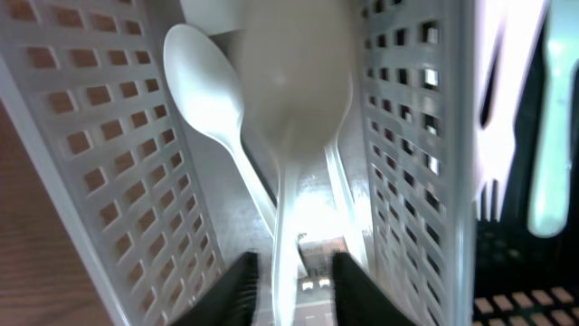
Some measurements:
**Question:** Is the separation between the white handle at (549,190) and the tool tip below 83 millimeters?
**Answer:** Nope

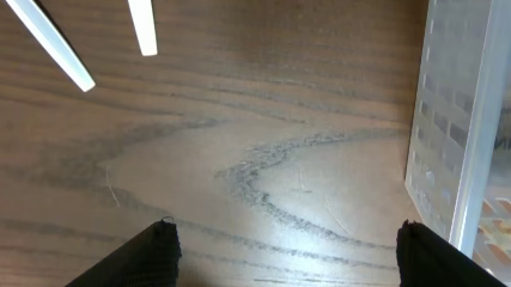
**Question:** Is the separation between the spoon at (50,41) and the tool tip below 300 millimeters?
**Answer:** Yep

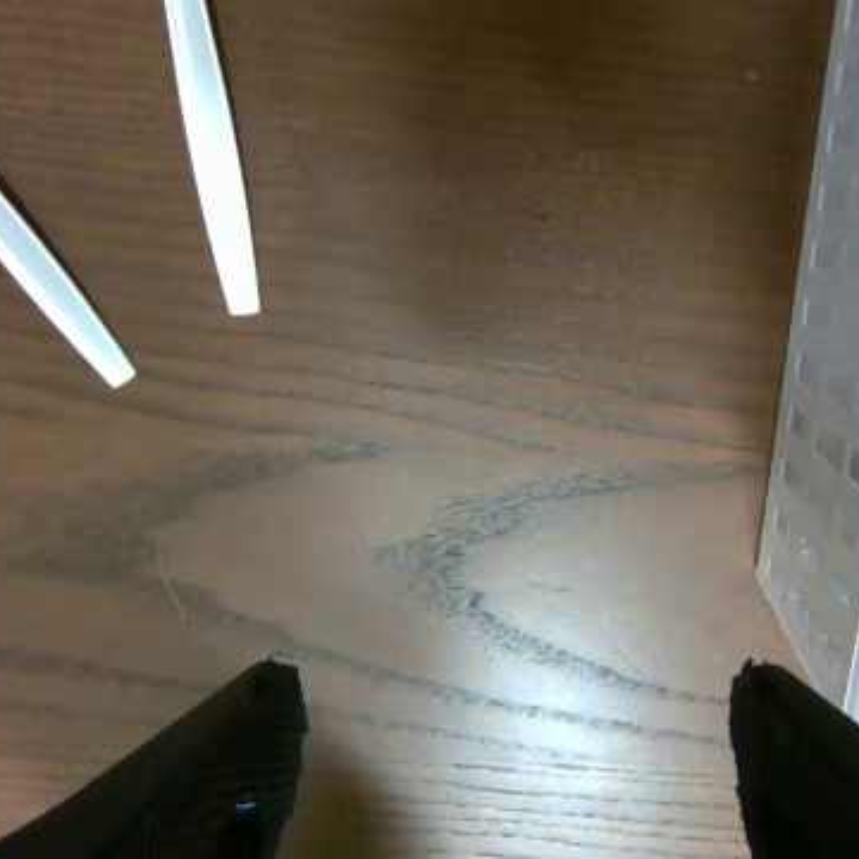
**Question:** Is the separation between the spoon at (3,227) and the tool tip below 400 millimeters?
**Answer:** Yep

